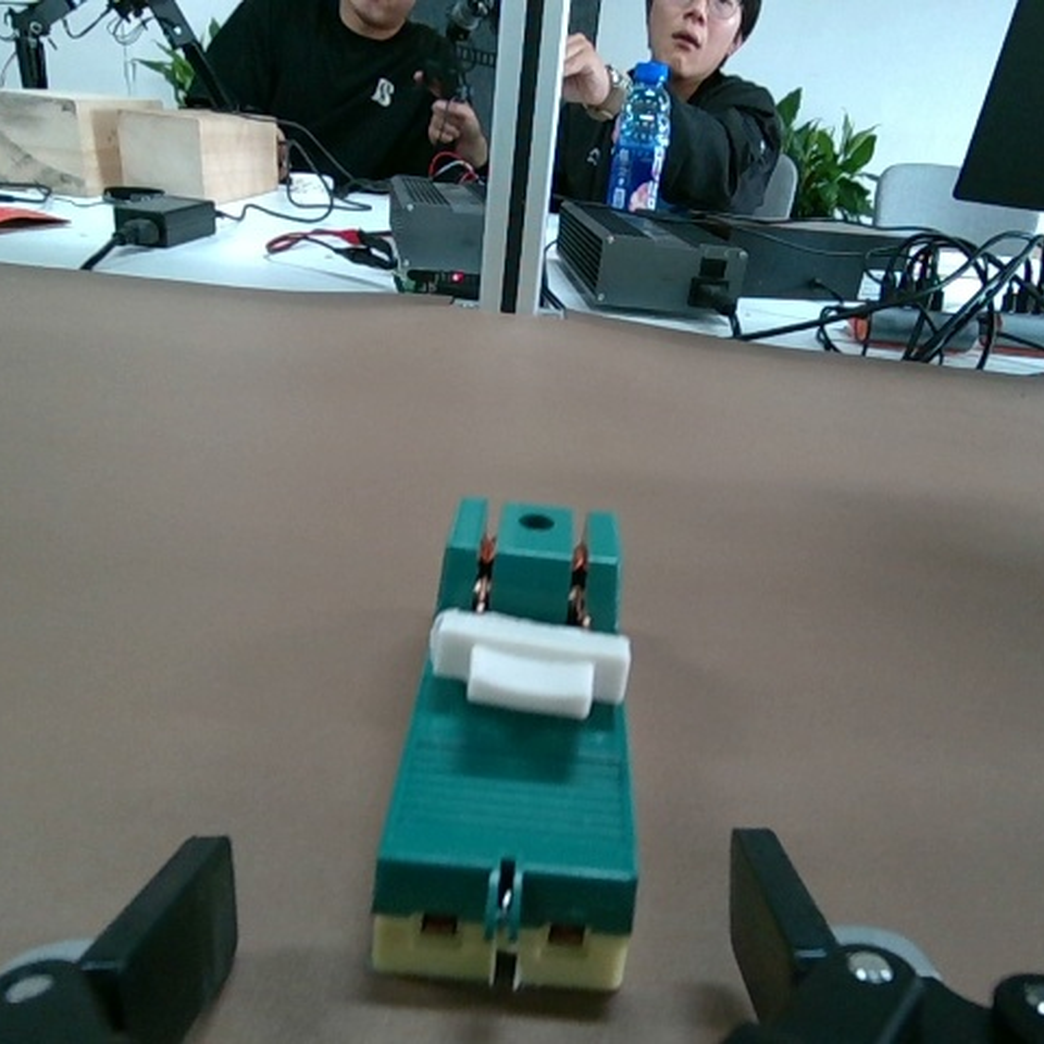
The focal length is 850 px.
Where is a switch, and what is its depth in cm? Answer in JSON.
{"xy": [510, 762], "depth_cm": 14.8}
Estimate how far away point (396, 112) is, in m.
1.693
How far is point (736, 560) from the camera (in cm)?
29.6
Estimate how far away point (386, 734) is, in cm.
19.8
